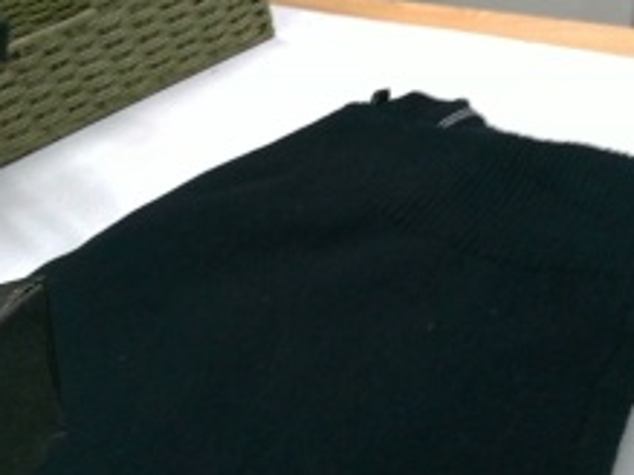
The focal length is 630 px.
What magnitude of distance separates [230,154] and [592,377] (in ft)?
0.848

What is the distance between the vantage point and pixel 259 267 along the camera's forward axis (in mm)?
271

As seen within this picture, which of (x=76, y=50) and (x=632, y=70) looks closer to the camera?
(x=632, y=70)

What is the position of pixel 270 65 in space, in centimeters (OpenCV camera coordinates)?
(-3.7, -13.6, 49.9)

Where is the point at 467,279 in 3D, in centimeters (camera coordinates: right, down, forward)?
(5.5, 1.6, 23.3)

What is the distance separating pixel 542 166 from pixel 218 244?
14.4 cm

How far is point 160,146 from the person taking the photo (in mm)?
415

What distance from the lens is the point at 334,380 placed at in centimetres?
21.6

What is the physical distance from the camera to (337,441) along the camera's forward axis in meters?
0.196

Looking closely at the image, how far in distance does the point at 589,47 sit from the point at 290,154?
26.0cm

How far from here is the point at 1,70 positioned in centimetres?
41.7

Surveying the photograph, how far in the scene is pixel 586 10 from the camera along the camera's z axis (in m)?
1.452

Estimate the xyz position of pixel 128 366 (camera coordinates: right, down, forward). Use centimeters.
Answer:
(-7.4, 5.1, 24.4)

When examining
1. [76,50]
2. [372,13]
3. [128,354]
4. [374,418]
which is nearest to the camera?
[374,418]

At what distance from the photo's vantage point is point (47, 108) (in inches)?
17.48

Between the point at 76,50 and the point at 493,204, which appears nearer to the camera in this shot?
the point at 493,204

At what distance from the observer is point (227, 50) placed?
52.5 centimetres

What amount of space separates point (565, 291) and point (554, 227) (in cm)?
3.4

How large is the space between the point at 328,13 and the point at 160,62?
202mm

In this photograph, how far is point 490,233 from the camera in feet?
0.813

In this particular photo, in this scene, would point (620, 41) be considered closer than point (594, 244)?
No

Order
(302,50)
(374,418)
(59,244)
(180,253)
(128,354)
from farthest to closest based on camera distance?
(302,50)
(59,244)
(180,253)
(128,354)
(374,418)

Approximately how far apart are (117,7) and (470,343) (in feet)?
1.223
